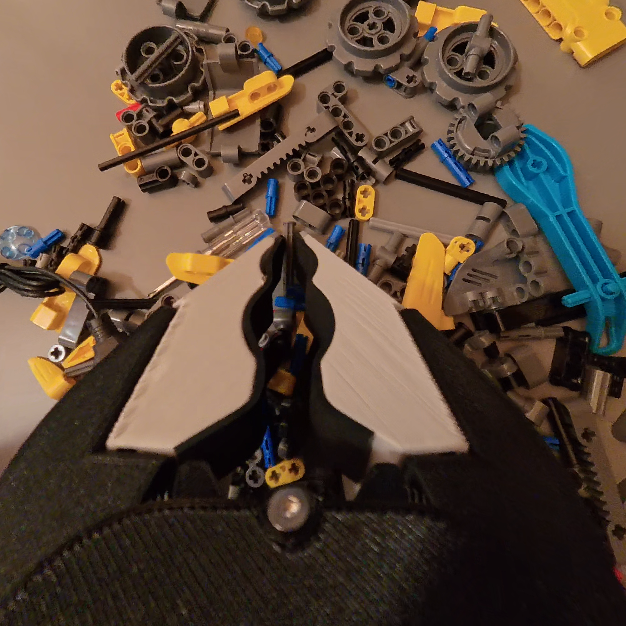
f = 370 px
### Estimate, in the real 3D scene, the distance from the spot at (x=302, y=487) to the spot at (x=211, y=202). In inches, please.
4.8 inches

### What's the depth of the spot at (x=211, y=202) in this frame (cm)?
15.6 centimeters

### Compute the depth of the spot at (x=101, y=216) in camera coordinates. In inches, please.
6.1 inches

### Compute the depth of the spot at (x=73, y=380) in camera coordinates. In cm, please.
14.9 centimeters

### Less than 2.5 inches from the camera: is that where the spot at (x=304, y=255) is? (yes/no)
no

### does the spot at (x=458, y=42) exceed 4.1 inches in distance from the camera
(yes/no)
yes

